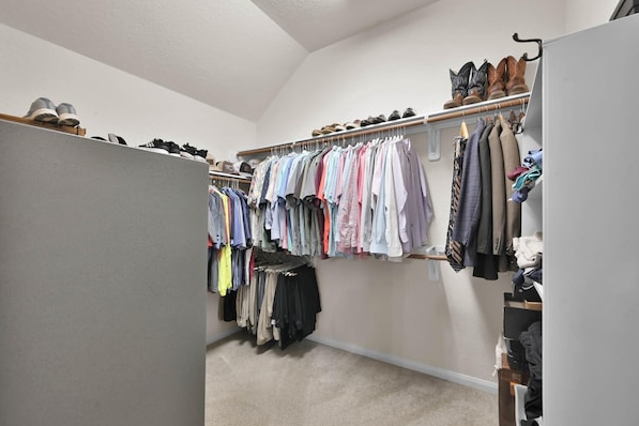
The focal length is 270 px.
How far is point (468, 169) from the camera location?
1497mm

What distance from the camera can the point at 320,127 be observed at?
2702 mm

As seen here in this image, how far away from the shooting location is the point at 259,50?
248 centimetres

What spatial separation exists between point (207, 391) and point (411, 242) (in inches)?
68.9

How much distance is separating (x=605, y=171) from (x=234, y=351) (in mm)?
2690

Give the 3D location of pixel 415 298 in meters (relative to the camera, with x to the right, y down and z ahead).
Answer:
(0.76, 0.67, 2.17)

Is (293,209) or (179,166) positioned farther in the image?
(293,209)

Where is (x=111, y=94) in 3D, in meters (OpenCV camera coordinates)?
(-1.58, -0.90, 2.06)

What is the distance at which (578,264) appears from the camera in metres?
0.64

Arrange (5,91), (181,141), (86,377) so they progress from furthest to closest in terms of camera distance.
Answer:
(181,141)
(5,91)
(86,377)

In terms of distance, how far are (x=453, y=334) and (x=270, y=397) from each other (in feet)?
4.51

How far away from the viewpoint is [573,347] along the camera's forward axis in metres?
0.64

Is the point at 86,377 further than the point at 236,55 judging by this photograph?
No

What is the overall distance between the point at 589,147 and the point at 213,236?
213 centimetres

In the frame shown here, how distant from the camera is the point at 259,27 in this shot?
229 cm

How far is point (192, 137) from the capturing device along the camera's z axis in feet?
8.46

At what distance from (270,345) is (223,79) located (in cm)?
254

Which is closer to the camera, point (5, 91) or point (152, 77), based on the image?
point (5, 91)

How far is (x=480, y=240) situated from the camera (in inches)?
55.8

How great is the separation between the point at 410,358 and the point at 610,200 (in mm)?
1959

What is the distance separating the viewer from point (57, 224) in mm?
687

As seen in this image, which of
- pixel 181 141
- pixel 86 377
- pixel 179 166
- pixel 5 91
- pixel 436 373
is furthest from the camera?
pixel 181 141

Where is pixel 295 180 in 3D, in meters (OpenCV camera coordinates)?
(-0.19, -0.25, 2.13)
